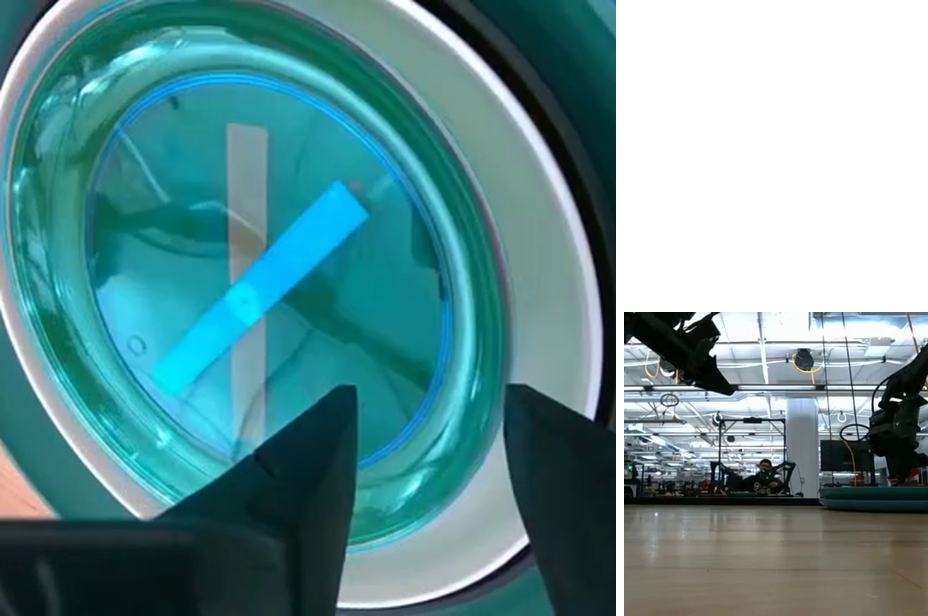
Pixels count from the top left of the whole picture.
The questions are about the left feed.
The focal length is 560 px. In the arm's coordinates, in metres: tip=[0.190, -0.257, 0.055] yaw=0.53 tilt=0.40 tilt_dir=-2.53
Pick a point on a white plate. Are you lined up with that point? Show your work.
White plate: pixel (553, 240)
Where the gripper would land: (468, 343)
Gap right in the picture ≈ 0.017 m
Gap up in the picture ≈ 0.029 m
Picture right, in the arm's axes = (cos(yaw), sin(yaw)) = (cos(0.53), sin(0.53)) = (0.863, 0.506)
Picture up, in the arm's axes = (-sin(yaw), cos(yaw)) = (-0.506, 0.863)
Move = gap right * picture right + gap up * picture up = 0.017 * (0.863, 0.506) + 0.029 * (-0.506, 0.863) = (0.000, 0.034) m
New position = tip + move = (0.190, -0.257) + (0.000, 0.034) = (0.190, -0.223) m
Distance to move = sqrt(0.000^2 + 0.034^2) = 0.034 m
Lined up (within 0.02 m)? 0.034 >= 0.02, so no
